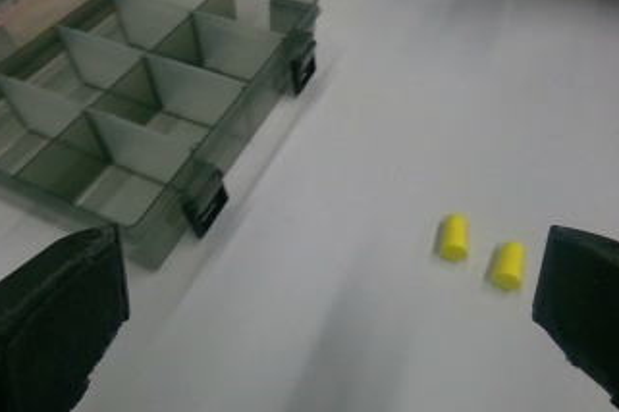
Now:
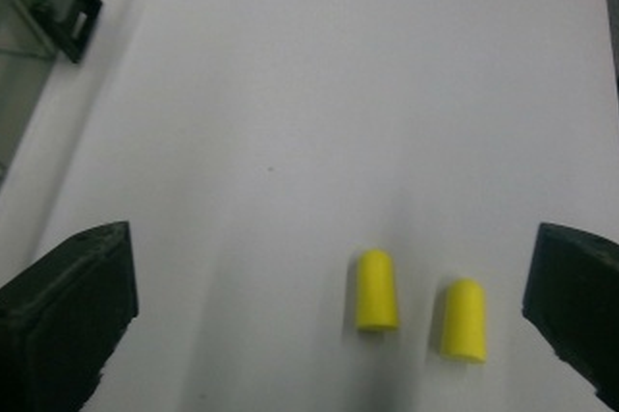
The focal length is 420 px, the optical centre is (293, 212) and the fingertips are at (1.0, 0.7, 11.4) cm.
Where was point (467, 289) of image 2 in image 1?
[514, 243]
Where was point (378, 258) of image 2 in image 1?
[459, 215]
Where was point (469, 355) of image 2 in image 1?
[512, 275]
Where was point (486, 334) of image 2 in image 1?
[524, 269]
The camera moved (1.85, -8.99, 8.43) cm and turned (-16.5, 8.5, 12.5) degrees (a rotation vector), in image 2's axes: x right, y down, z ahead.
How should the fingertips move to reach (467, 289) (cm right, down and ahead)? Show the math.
Same point in image 1: (514, 243)
Lens distortion: small
Without the rotation = (514, 243) rotated by (16.5, -8.5, -12.5) degrees = (434, 82)
Shift in y = 82 - 289 = -207 px
Pixels from centre = 82 - 212 = -130 px
Depth = (focal length * move down - pixels from centre * move ahead) / shift = (420 * (-8.99) - (-130) * 8.43) / (-207) = (-3775.8 - (-1095.9)) / (-207) = -2679.9 / (-207) = 12.9 cm
Right of the camera = (x - centre x) * depth / focal length = (467 - 293) * 12.9 / 420 = 5.3 cm
Down from the camera = (y - centre y) * depth / focal length = (289 - 212) * 12.9 / 420 = 2.4 cm
From the fingertips = (right, down, depth) - fingertips = (5.3, 2.4, 12.9) - (1.0, 0.7, 11.4) = (4.3, 1.7, 1.5) cm
Would the fingertips close on that exact spot? no
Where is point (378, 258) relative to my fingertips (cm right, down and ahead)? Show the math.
Same point in image 1: (459, 215)
Lens distortion: small
Without the rotation = (459, 215) rotated by (16.5, -8.5, -12.5) degrees = (381, 64)
Shift in y = 64 - 258 = -194 px
Pixels from centre = 64 - 212 = -148 px
Depth = (focal length * move down - pixels from centre * move ahead) / shift = (420 * (-8.99) - (-148) * 8.43) / (-194) = (-3775.8 - (-1247.64)) / (-194) = -2528.16 / (-194) = 13.0 cm
Right of the camera = (x - centre x) * depth / focal length = (378 - 293) * 13.0 / 420 = 2.6 cm
Down from the camera = (y - centre y) * depth / focal length = (258 - 212) * 13.0 / 420 = 1.4 cm
From the fingertips = (right, down, depth) - fingertips = (2.6, 1.4, 13.0) - (1.0, 0.7, 11.4) = (1.6, 0.7, 1.6) cm
Would the fingertips close on that exact spot? maybe
